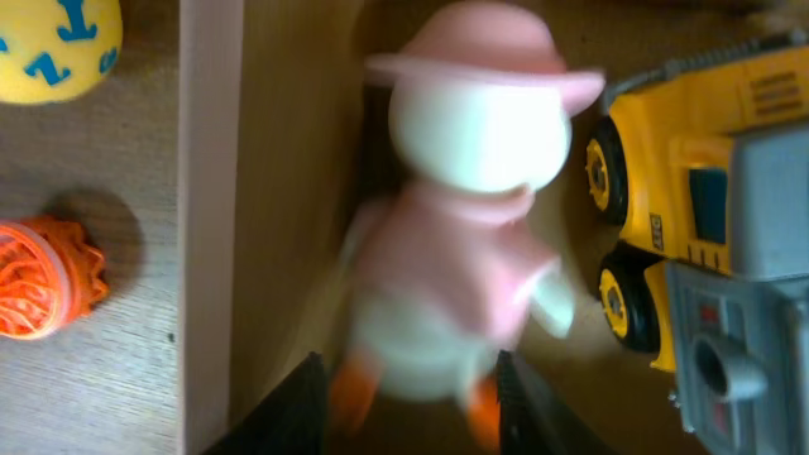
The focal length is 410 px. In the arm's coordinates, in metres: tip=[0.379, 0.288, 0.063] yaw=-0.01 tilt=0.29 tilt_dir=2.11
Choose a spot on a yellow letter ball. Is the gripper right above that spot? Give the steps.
Yellow letter ball: at (60, 33)
Where the gripper would land: (410, 342)
Offset right in the image ≈ -0.115 m
Offset up in the image ≈ 0.089 m
Image right, in the arm's axes = (cos(yaw), sin(yaw)) = (cos(-0.01), sin(-0.01)) = (1.000, -0.010)
Image up, in the arm's axes = (-sin(yaw), cos(yaw)) = (0.010, 1.000)
Move = offset right × image right + offset up × image up = -0.115 × (1.000, -0.010) + 0.089 × (0.010, 1.000) = (-0.114, 0.090) m
Goal = tip + move = (0.379, 0.288) + (-0.114, 0.090) = (0.265, 0.378) m
Length of the move = √((-0.114)² + 0.090²) = 0.145 m
Lined up (within 0.02 m)? 0.145 ≥ 0.02, so no
